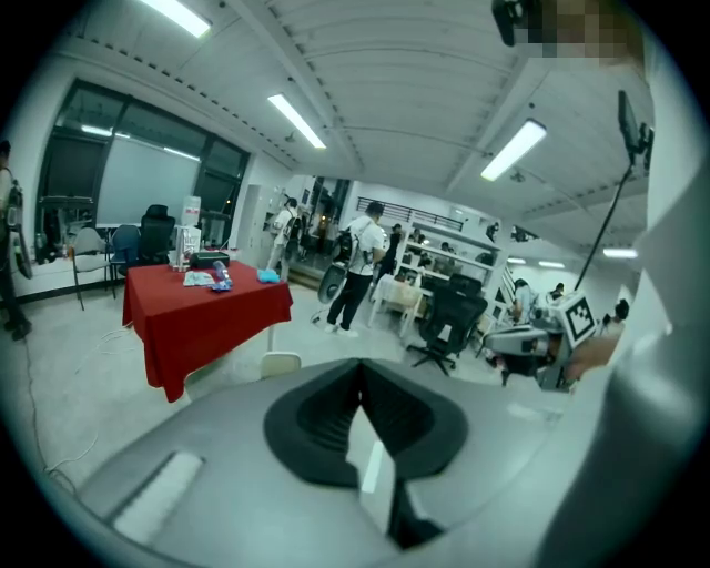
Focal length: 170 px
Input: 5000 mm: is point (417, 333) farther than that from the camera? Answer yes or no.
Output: No
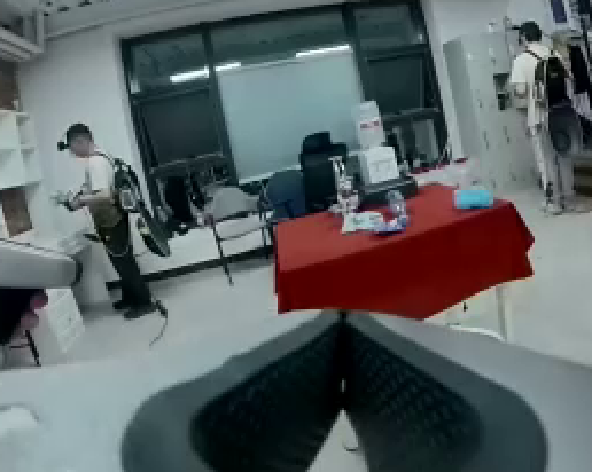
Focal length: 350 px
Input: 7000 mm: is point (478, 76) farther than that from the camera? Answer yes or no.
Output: No
